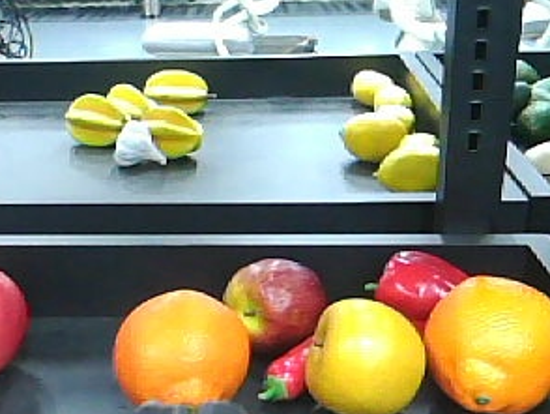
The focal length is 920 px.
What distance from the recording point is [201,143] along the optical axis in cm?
121.3

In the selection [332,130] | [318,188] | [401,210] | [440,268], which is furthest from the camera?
[332,130]

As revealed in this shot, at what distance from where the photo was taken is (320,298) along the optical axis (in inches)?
28.45

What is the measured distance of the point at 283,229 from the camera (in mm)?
878

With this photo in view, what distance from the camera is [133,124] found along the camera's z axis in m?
1.193

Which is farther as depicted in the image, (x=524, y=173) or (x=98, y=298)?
(x=524, y=173)

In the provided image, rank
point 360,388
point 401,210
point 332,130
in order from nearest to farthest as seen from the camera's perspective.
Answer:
point 360,388 < point 401,210 < point 332,130

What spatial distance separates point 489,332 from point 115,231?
0.392m

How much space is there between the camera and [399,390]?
61.8 centimetres

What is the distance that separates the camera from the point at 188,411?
11.7 cm

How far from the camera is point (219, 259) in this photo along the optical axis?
2.550 ft

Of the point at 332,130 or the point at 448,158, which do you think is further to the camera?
the point at 332,130

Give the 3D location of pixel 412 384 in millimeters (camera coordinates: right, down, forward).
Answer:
(90, 119, 624)

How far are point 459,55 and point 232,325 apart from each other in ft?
0.953

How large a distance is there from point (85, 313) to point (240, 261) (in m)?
0.145

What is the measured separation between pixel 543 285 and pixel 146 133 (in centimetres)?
60.5

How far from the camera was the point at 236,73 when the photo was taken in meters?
1.530

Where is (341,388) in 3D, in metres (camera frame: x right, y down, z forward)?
(0.043, 0.120, 0.612)

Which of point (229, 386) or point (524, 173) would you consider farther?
point (524, 173)

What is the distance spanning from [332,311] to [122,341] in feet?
0.477

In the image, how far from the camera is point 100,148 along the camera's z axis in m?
1.275

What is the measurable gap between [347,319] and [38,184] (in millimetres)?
611

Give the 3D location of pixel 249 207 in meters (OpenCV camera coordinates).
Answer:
(-0.025, 0.000, 0.874)
